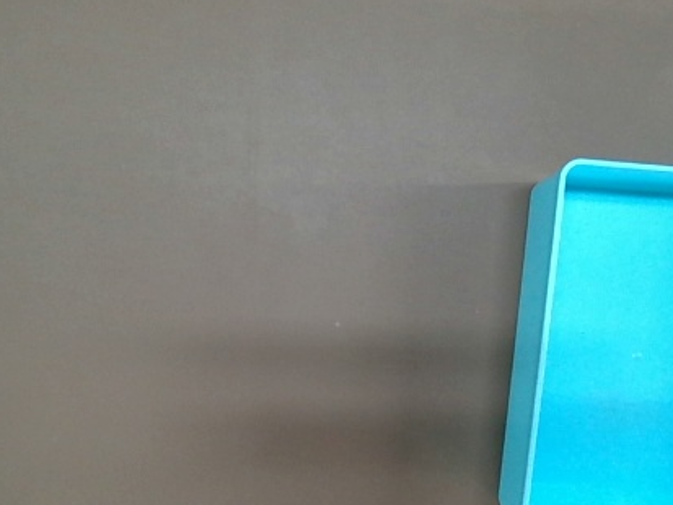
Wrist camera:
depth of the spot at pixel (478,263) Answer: 0.559 metres.
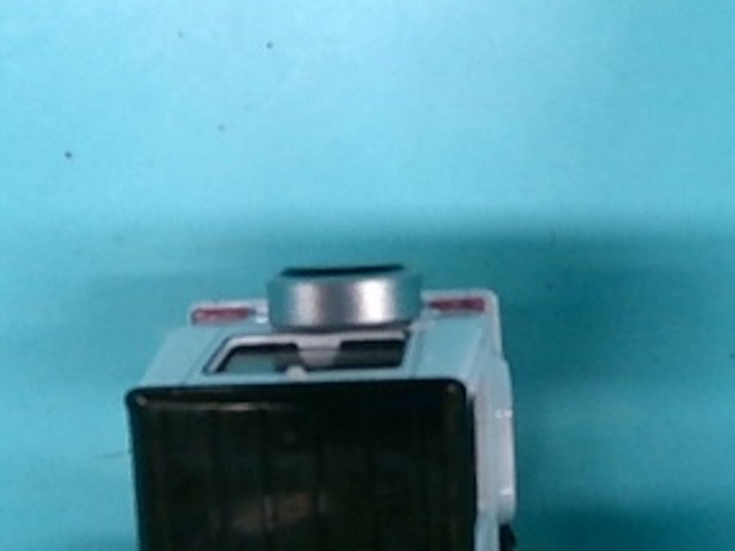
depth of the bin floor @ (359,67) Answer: 0.172 metres.
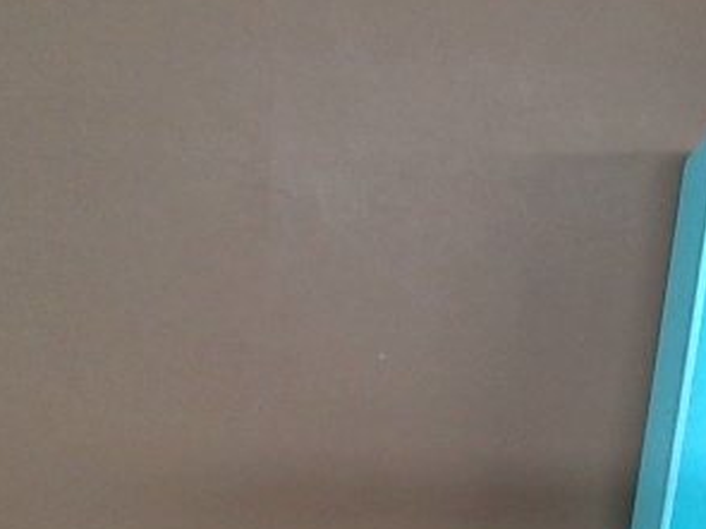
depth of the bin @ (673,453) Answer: 0.461 metres.
